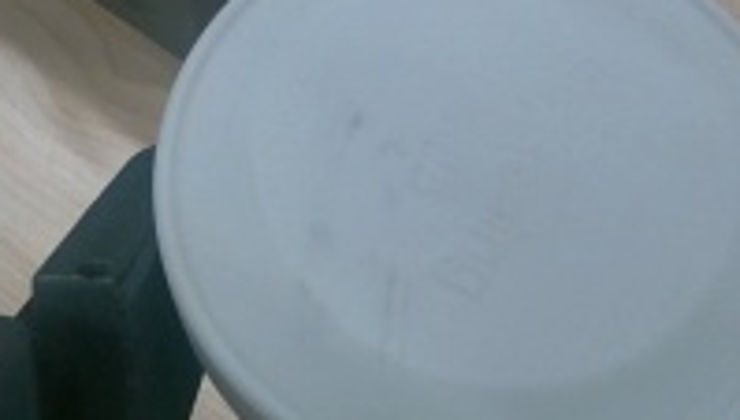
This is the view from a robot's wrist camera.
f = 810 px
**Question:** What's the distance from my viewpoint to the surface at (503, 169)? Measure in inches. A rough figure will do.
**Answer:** 3 inches

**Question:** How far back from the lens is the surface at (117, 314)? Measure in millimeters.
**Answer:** 70 millimeters

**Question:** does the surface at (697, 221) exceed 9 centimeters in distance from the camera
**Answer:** no

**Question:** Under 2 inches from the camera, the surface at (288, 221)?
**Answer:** no

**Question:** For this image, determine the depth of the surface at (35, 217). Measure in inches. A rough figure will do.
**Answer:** 10 inches

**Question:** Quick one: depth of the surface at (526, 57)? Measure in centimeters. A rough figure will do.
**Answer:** 7 centimeters

